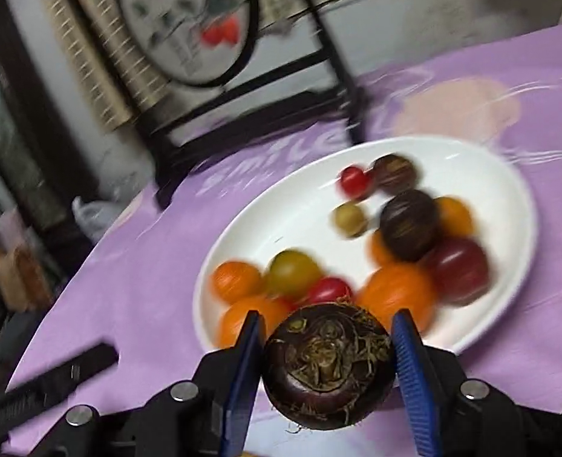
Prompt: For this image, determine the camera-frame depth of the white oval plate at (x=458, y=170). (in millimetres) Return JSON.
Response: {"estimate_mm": 271}

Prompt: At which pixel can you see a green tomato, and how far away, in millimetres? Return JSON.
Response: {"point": [294, 271], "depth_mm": 244}

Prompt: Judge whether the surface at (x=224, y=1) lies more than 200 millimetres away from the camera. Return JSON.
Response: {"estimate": true}

